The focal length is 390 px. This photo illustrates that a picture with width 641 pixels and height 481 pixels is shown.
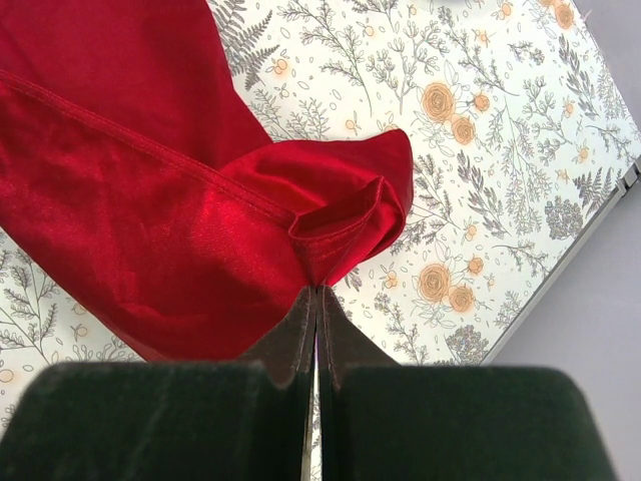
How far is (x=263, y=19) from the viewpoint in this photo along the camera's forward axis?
326 mm

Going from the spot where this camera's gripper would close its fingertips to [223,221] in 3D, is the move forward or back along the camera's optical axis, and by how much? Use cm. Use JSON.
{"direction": "forward", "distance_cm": 9.5}

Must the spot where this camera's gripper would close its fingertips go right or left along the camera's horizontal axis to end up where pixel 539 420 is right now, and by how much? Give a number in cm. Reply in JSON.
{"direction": "right", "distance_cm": 1.9}

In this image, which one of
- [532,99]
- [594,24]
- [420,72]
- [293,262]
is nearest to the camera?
[293,262]

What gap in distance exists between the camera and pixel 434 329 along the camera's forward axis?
16.05 inches

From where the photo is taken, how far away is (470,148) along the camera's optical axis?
41.1cm

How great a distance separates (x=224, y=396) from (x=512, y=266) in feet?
1.532

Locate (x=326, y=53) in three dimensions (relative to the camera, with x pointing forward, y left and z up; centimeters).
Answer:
(34.7, -0.5, 17.0)

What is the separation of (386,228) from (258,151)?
12.7cm

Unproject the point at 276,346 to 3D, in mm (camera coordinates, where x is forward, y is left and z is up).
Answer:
(88, 10, -23)

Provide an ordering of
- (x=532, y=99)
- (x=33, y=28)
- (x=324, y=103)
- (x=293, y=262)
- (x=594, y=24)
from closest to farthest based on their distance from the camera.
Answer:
(x=293, y=262), (x=33, y=28), (x=324, y=103), (x=532, y=99), (x=594, y=24)

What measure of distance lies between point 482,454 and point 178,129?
31.3 cm

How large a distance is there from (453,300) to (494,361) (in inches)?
4.02

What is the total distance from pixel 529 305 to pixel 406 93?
29.2cm

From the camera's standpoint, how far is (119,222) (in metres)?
0.260

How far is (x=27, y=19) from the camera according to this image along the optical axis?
26.0 centimetres

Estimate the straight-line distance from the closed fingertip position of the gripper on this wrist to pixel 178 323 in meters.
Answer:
0.138

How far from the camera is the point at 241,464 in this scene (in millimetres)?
32

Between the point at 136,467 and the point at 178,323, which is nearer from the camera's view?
the point at 136,467

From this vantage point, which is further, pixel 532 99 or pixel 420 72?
pixel 532 99

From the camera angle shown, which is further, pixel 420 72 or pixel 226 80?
pixel 420 72

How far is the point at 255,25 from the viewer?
324 mm

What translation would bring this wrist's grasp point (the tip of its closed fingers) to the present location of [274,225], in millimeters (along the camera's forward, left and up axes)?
(92, 27, 31)

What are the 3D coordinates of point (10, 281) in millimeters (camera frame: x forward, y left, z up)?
(272, 217, -25)

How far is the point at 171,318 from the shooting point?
250 millimetres

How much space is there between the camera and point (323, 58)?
34.7 cm

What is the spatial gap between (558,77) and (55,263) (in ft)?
1.747
